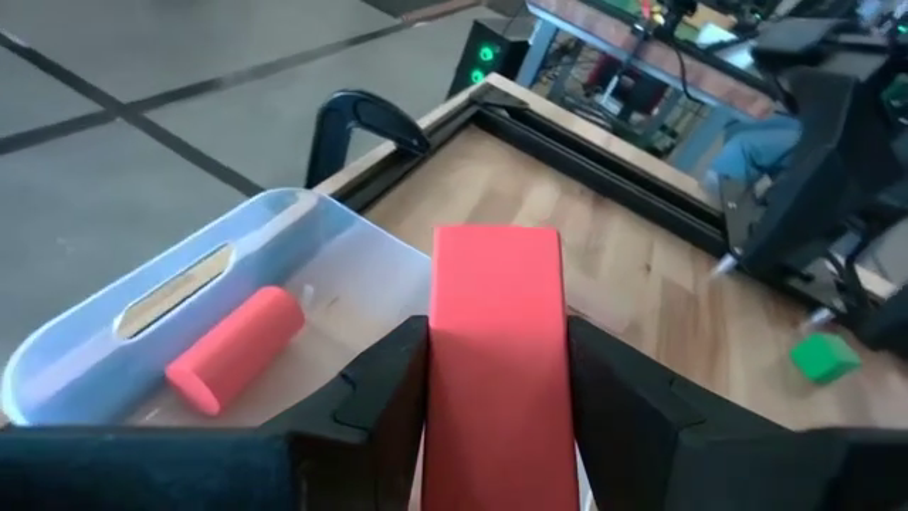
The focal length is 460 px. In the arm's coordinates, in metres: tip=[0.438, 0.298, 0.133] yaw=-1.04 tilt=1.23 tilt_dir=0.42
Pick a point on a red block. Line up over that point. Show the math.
Red block: at (495, 341)
Where the gripper would land: (499, 340)
Gap right in the picture ≈ -0.005 m
Gap up in the picture ≈ -0.009 m
Picture right, in the arm's axes = (cos(yaw), sin(yaw)) = (cos(-1.04), sin(-1.04)) = (0.506, -0.862)
Picture up, in the arm's axes = (-sin(yaw), cos(yaw)) = (0.862, 0.506)
Move = gap right × picture right + gap up × picture up = -0.005 × (0.506, -0.862) + (-0.009) × (0.862, 0.506) = (-0.010, 0.000) m
Target = tip + move = (0.438, 0.298) + (-0.010, 0.000) = (0.428, 0.298) m
Distance to move = √((-0.010)² + 0.000²) = 0.010 m
Lined up to begin with (within 0.02 m)? 0.010 < 0.02, so yes
